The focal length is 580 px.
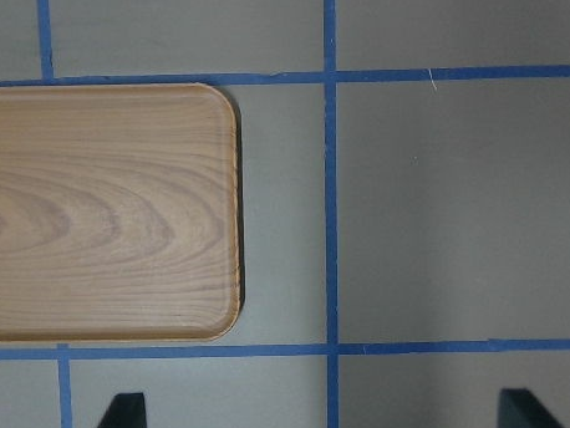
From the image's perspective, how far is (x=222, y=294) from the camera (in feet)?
1.685

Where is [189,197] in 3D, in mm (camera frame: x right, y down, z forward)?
(-83, -15, 503)

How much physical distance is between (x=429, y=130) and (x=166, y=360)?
0.311 m

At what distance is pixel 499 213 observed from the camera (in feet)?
1.672

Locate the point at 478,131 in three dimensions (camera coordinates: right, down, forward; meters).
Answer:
(0.167, -0.072, 0.501)

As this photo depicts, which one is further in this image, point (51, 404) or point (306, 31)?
point (51, 404)

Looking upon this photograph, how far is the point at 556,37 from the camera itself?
49.2 cm

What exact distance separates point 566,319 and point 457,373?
0.108 metres

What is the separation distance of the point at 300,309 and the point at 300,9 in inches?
10.28

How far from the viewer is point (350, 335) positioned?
522 millimetres

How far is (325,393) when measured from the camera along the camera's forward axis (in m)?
0.528

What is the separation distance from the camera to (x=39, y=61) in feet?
1.606

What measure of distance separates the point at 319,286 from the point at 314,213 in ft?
0.216

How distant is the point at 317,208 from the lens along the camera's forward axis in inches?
19.98

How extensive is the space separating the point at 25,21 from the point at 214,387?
36.1 centimetres

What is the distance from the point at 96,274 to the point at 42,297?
5.3 centimetres

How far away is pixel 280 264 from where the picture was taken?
1.683 ft

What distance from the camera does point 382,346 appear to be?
52.3 centimetres

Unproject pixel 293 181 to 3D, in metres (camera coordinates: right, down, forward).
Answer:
(0.007, -0.029, 0.504)
